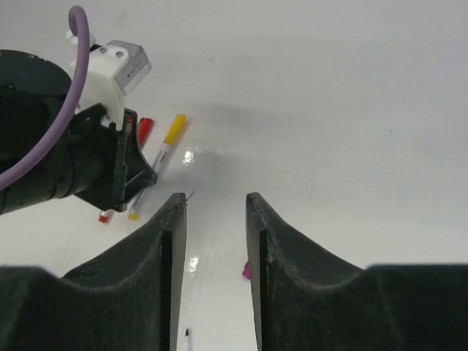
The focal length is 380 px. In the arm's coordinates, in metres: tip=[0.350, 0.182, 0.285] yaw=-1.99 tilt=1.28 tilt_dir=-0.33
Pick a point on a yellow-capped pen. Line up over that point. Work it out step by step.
Yellow-capped pen: pixel (175, 130)
Spot straight below the gripper: (286, 267)
Offset right in the picture ≈ -0.124 m
Offset up in the picture ≈ 0.166 m
Picture right, in the arm's axes = (cos(yaw), sin(yaw)) = (cos(-1.99), sin(-1.99)) = (-0.407, -0.913)
Picture up, in the arm's axes = (-sin(yaw), cos(yaw)) = (0.913, -0.407)
Move = offset right · picture right + offset up · picture up = -0.124 · (-0.407, -0.913) + 0.166 · (0.913, -0.407) = (0.202, 0.046) m
New position = tip + move = (0.350, 0.182) + (0.202, 0.046) = (0.552, 0.228) m
Length of the move = √(0.202² + 0.046²) = 0.207 m
Already lined up (within 0.02 m)? 0.207 ≥ 0.02, so no
